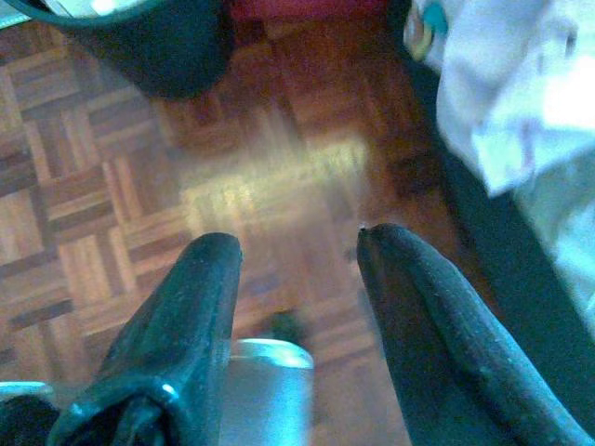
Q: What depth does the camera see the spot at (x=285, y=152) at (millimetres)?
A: ~669 millimeters.
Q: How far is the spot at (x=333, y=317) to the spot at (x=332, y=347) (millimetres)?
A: ~51 millimeters.
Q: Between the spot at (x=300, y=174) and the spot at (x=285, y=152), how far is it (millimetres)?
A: ~47 millimeters.
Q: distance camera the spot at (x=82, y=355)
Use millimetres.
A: ~687 millimeters.
